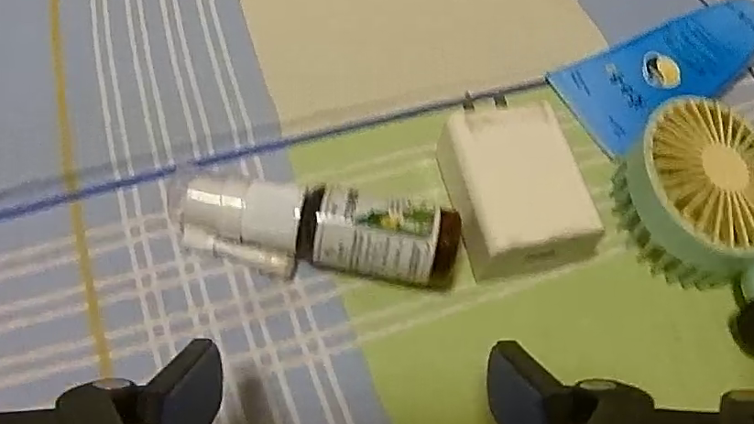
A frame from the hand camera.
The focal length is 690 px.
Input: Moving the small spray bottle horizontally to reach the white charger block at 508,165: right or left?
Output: Right.
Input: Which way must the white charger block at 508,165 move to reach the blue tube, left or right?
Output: Right.
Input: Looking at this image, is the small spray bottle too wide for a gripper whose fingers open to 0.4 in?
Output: Yes.
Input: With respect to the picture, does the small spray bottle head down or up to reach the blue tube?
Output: Up.
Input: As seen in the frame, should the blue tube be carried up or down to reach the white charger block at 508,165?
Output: Down.
